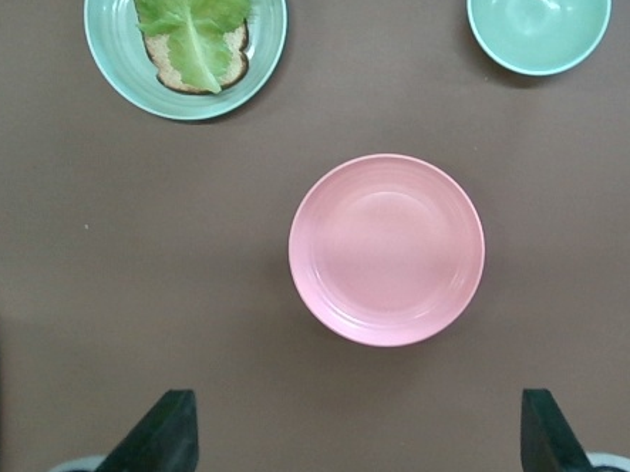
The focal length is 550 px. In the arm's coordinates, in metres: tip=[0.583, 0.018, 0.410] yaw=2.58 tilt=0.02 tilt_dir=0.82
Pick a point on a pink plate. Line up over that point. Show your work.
Pink plate: at (386, 233)
Going straight down, the gripper lands at: (388, 209)
Offset right in the picture ~ -0.002 m
Offset up in the picture ~ -0.026 m
Picture right, in the arm's axes = (cos(yaw), sin(yaw)) = (cos(2.58), sin(2.58)) = (-0.846, 0.533)
Picture up, in the arm's axes = (-sin(yaw), cos(yaw)) = (-0.533, -0.846)
Move = offset right * picture right + offset up * picture up = -0.002 * (-0.846, 0.533) + (-0.026) * (-0.533, -0.846) = (0.016, 0.021) m
Goal = tip + move = (0.583, 0.018) + (0.016, 0.021) = (0.599, 0.039) m
Distance to move = sqrt(0.016**2 + 0.021**2) = 0.026 m
Lined up before the move (within 0.02 m)? 0.026 >= 0.02, so no
